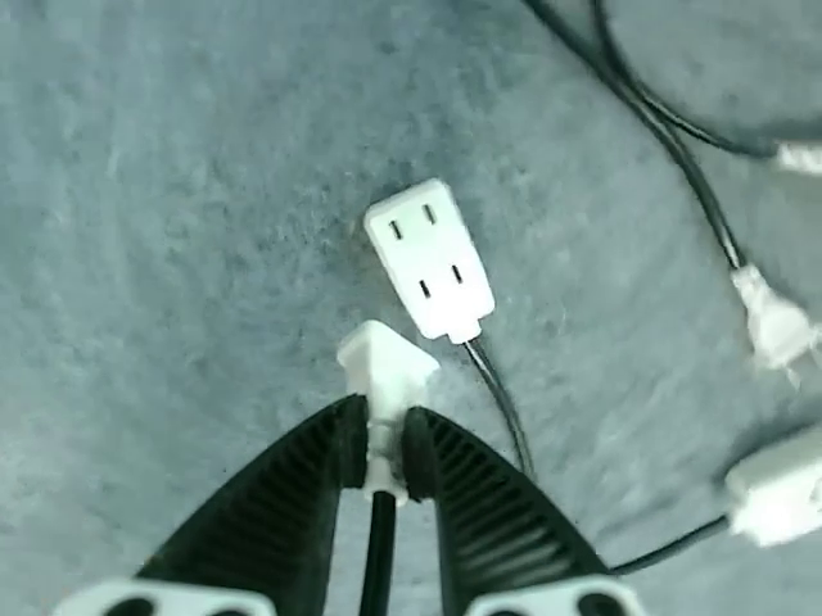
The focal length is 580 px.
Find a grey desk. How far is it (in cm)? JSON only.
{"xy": [156, 193], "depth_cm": 19.5}
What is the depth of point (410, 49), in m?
0.196
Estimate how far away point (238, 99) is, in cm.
19.2
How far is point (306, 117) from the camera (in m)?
0.196
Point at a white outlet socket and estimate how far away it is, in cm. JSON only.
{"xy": [430, 263], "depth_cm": 19.0}
